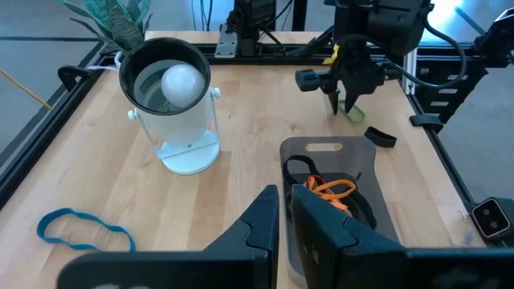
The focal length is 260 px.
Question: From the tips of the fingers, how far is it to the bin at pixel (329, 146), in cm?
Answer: ~30.3 cm

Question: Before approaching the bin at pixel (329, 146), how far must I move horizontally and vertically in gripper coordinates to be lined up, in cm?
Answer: 9.6 cm to the right and 7.9 cm down

